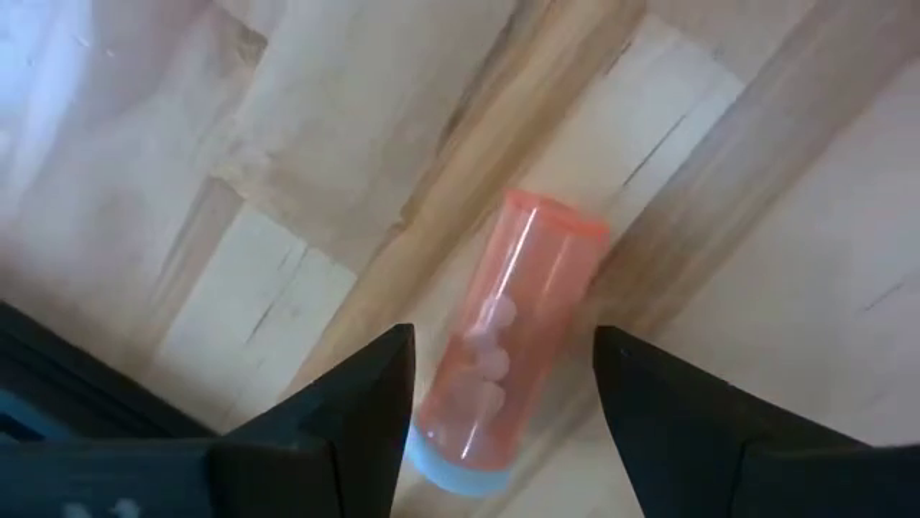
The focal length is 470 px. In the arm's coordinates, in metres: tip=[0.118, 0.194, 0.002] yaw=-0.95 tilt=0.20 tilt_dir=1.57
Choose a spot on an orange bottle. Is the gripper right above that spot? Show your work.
Orange bottle: pixel (512, 338)
Going straight down, the gripper lands at: (506, 343)
Error right in the picture ≈ 0.002 m
Error up in the picture ≈ 0.004 m
Picture right, in the arm's axes = (cos(yaw), sin(yaw)) = (cos(-0.95), sin(-0.95)) = (0.582, -0.813)
Picture up, in the arm's axes = (-sin(yaw), cos(yaw)) = (0.813, 0.582)
Move = error right × picture right + error up × picture up = 0.002 × (0.582, -0.813) + 0.004 × (0.813, 0.582) = (0.004, 0.001) m
New position = tip + move = (0.118, 0.194) + (0.004, 0.001) = (0.122, 0.195) m
Length of the move = √(0.004² + 0.001²) = 0.004 m
Lined up (within 0.02 m)? 0.004 < 0.02, so yes
